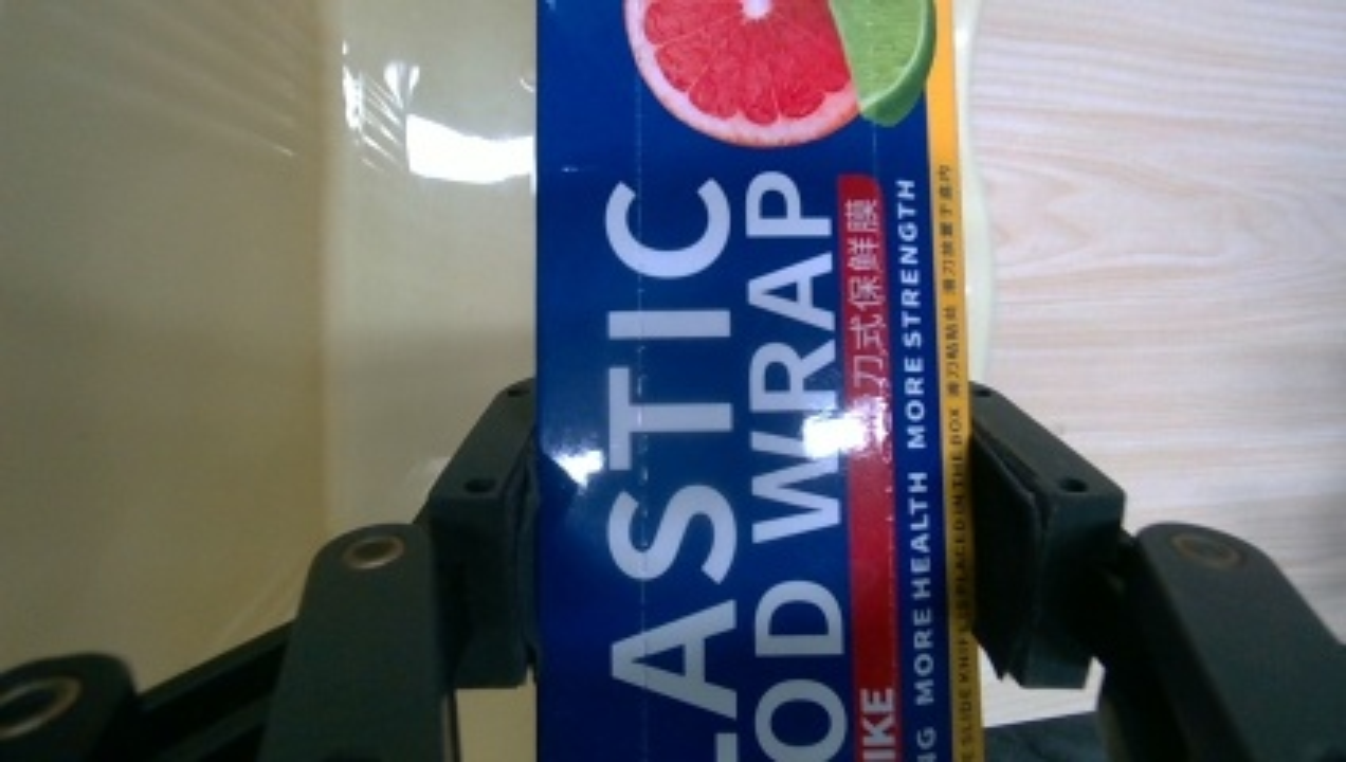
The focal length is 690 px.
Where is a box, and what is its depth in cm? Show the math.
Location: (753, 563)
Opposite edges: (541, 382), (964, 379)
Span in the image = sqrt((964 - 541)^2 + (382 - 379)^2) = 423 px
True span ≈ 5.0 cm
Distance = focal length * true span / span in the image = 690 * 5.0 / 423 = 8.2 cm
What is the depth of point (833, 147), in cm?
8.3
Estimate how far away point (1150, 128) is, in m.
0.300
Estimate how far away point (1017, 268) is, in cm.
29.8
